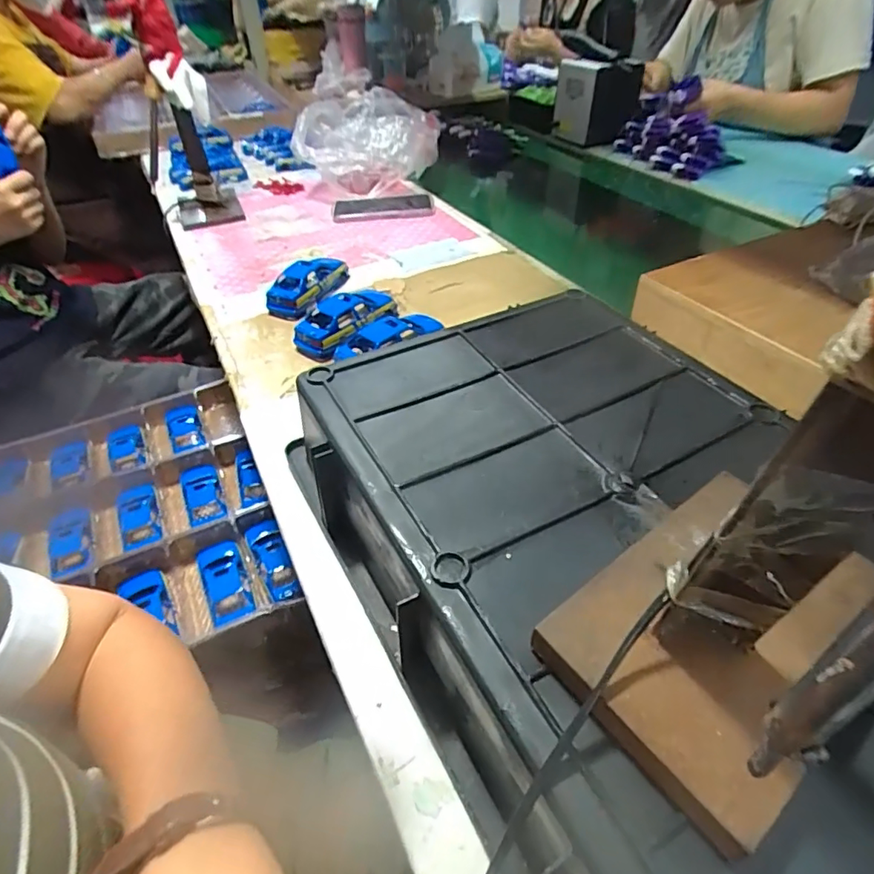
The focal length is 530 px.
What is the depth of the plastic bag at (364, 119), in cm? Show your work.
Endpoints: (317, 76), (433, 164)
Actual size ≈ 27.3 cm
Size in pixels = √((433 − 317)² + (164 − 76)²) = 146 px
Depth = focal length × actual size / size in pixels = 530 × 27.3 / 146 = 99.1 cm
